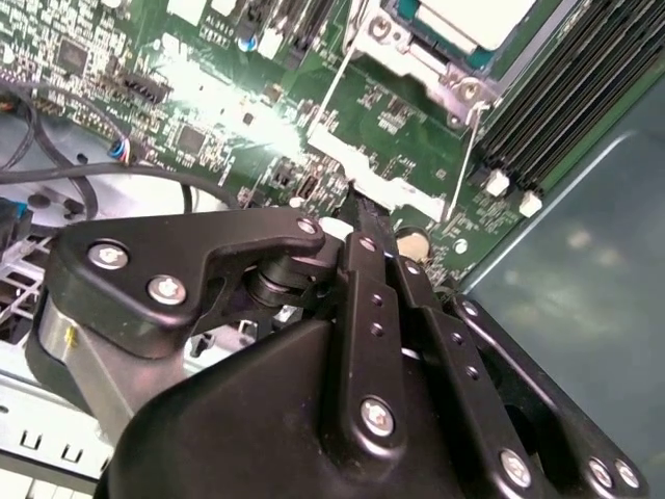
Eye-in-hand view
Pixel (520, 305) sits 223 millimeters from the camera.
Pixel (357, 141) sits 196 millimeters from the camera.
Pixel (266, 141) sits 197 millimeters from the camera.
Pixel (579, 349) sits 257 millimeters from the camera.
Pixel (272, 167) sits 204 millimeters from the camera.
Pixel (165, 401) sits 60 millimeters from the camera.
